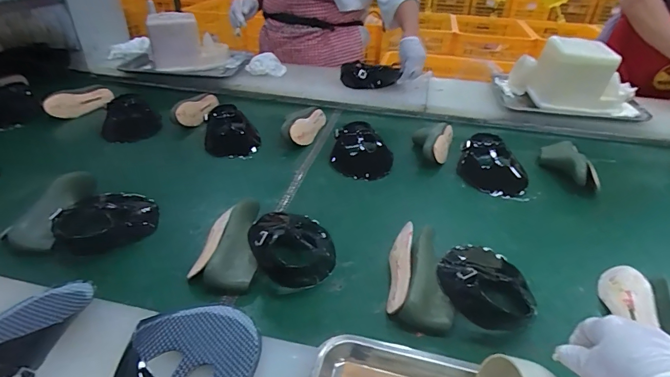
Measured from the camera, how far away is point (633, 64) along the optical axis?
124.4 centimetres

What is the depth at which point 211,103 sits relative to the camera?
118.5cm

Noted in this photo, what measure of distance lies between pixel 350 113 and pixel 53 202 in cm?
79.6

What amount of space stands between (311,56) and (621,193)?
101.3 cm

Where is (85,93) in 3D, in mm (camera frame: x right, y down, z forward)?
(-741, -281, 1166)

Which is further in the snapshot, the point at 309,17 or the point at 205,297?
the point at 309,17

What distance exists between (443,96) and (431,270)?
2.474 feet

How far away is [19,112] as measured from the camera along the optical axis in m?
1.121

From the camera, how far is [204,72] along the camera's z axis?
53.35 inches

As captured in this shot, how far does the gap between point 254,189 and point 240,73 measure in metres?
0.653

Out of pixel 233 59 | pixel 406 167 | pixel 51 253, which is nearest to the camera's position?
pixel 51 253

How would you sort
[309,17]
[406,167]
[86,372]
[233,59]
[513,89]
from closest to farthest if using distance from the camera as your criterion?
1. [86,372]
2. [406,167]
3. [513,89]
4. [309,17]
5. [233,59]

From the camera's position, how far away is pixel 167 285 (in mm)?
607

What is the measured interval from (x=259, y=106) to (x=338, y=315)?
898 millimetres

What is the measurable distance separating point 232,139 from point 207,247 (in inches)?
16.57

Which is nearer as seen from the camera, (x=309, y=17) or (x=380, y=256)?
(x=380, y=256)

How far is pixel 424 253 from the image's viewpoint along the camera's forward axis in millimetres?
586

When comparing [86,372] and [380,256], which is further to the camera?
[380,256]

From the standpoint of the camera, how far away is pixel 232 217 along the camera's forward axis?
0.650m

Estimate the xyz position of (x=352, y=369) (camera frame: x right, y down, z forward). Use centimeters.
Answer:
(2.0, 20.2, 44.0)

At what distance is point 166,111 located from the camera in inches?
43.15

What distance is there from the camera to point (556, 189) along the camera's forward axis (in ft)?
2.879

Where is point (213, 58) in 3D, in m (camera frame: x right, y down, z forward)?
(-0.426, -0.453, 1.372)
